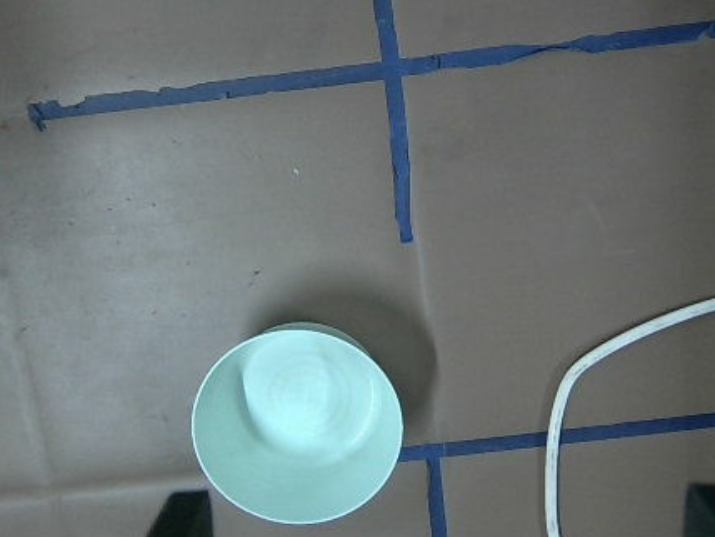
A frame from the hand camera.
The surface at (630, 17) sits 0.411 m from the camera.
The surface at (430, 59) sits 0.422 m from the camera.
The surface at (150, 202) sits 0.453 m from the camera.
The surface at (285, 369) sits 0.476 m from the camera.
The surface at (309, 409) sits 0.484 m from the camera.
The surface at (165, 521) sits 0.135 m from the camera.
